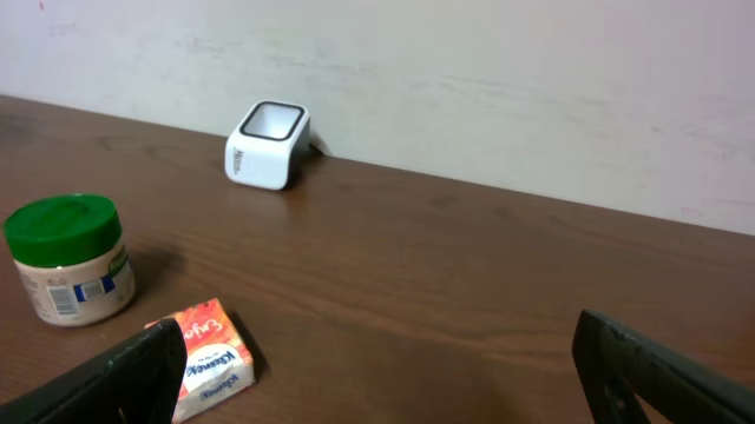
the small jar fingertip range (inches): 10.4
